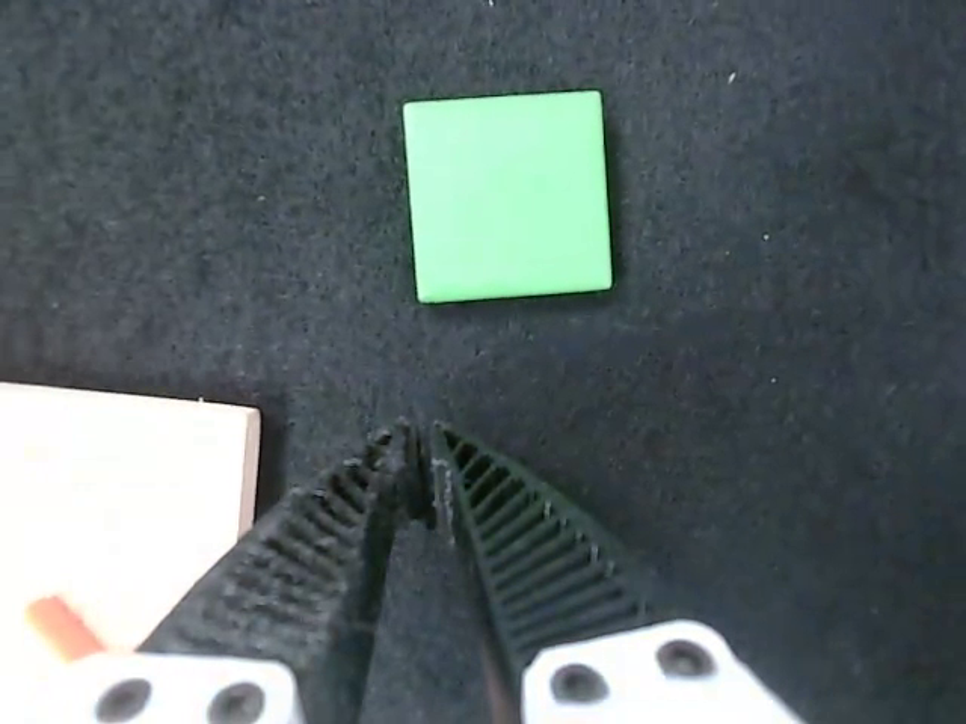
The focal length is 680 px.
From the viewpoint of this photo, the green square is 12.5 cm away.
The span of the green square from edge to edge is 3.6 cm.
